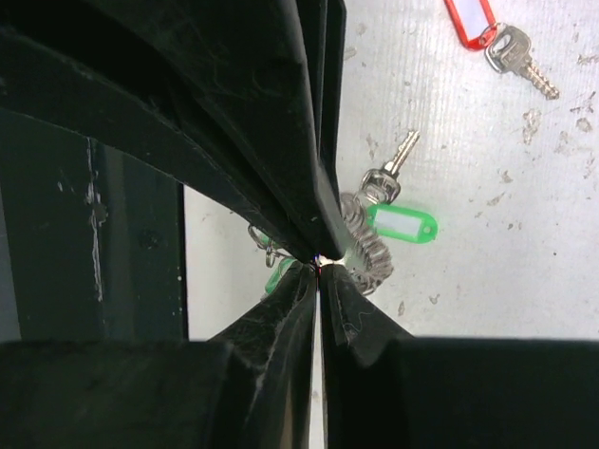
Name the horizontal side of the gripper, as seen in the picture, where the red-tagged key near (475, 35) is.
right

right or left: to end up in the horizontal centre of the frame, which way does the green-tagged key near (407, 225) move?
left

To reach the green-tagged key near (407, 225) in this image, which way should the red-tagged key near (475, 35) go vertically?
down

